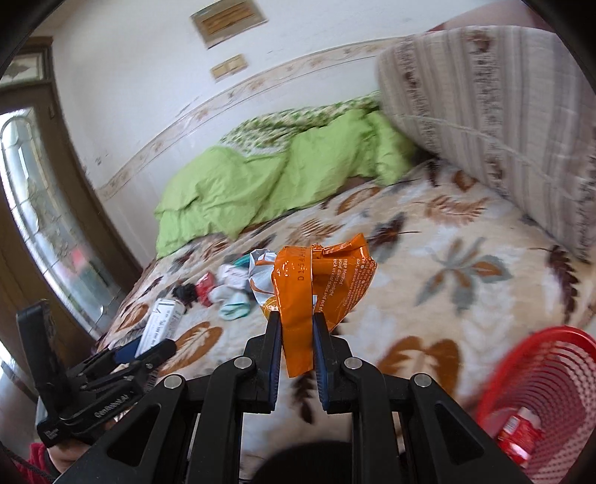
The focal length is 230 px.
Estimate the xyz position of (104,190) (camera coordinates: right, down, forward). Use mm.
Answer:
(-1203, -353, 1037)

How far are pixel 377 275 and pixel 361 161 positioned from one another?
0.518m

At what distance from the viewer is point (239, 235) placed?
2.521ft

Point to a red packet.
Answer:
(520, 433)

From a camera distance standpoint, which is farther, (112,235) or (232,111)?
(112,235)

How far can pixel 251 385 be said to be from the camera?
0.064 meters

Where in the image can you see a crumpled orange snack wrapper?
(317, 280)

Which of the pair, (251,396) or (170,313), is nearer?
(251,396)

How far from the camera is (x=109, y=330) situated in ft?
1.837

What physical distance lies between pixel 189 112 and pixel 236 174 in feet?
1.802

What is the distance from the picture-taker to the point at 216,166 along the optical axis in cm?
78.8

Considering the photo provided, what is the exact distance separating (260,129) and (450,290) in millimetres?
922

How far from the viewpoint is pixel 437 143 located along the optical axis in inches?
20.11

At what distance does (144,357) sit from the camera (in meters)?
0.151

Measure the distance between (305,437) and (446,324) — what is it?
8.17 inches

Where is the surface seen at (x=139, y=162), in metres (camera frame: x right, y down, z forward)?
(-0.881, -0.462, 1.012)

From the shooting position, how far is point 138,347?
0.622ft

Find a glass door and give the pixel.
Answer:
(40, 209)

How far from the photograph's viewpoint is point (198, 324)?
0.419 m

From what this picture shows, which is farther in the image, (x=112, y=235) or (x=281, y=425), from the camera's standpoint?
(x=112, y=235)
